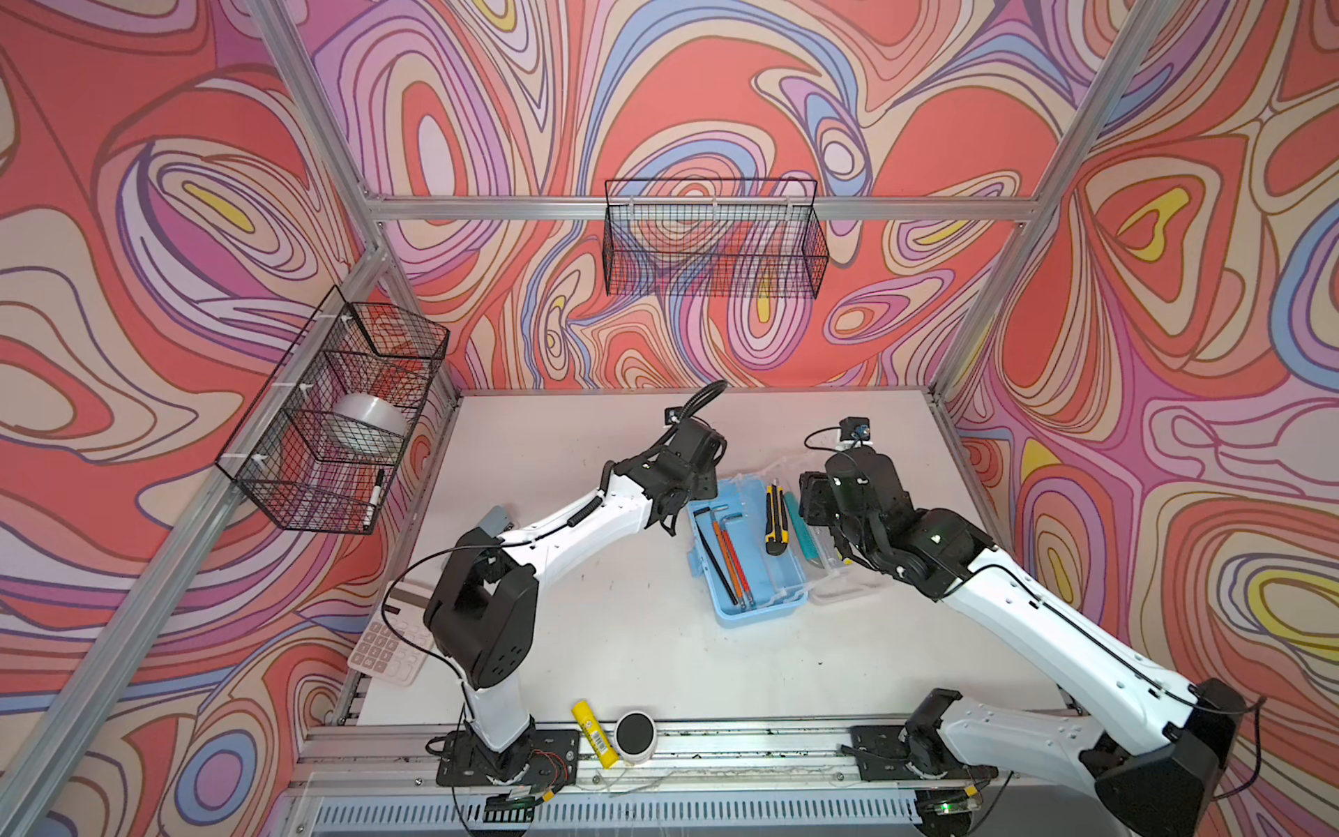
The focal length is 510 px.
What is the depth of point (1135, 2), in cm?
71.9
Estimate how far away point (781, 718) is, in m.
0.802
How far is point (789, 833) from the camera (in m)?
0.698
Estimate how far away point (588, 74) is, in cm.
79.3
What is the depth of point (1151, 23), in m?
0.712
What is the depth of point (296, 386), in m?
0.713
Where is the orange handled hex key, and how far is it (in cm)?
(744, 591), 91.0 cm
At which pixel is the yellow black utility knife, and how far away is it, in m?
(777, 540), 0.881 m
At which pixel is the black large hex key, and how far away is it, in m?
(698, 513), 1.014 m
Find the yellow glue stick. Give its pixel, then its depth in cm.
(608, 755), 73.2 cm
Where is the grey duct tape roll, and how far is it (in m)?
(372, 409), 0.755 m
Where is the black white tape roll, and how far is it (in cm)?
(634, 732), 72.4 cm
